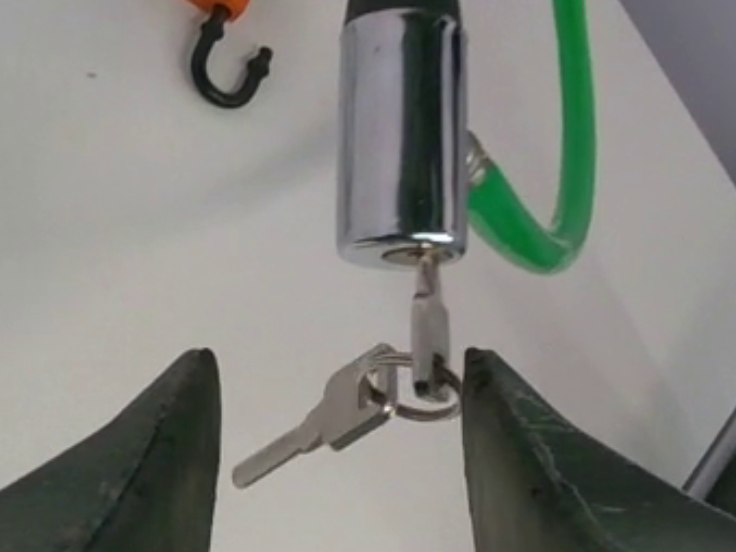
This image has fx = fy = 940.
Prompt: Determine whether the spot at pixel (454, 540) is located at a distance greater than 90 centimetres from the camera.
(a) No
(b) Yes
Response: (a) No

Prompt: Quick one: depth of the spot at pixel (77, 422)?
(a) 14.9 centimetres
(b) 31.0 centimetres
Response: (b) 31.0 centimetres

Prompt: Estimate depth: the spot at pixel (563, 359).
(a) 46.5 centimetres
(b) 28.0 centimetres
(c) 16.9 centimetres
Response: (a) 46.5 centimetres

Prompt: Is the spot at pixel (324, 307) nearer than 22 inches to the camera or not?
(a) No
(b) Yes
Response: (b) Yes

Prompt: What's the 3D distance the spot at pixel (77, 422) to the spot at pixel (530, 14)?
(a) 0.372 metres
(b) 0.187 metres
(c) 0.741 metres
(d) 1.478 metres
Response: (a) 0.372 metres

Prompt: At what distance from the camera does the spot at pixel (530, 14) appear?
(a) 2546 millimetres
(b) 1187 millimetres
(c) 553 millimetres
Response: (c) 553 millimetres

